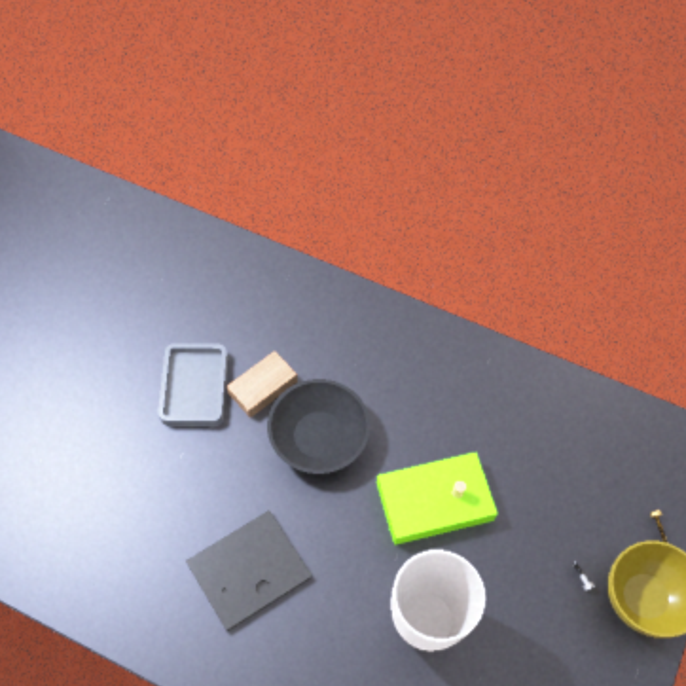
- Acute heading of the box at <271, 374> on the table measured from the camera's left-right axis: 41 deg
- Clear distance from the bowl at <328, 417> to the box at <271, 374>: 1.5 centimeters
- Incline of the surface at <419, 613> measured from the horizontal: 0 deg
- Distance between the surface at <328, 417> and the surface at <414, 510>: 15.8 centimeters
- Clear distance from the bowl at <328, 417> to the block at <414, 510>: 3.1 centimeters
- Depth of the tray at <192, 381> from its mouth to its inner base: 1.2 centimeters
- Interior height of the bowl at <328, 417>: 2.9 centimeters
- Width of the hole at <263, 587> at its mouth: 1.7 centimeters
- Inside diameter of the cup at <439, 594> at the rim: 8.3 centimeters
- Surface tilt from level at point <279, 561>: 0 deg
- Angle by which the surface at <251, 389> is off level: 0 deg
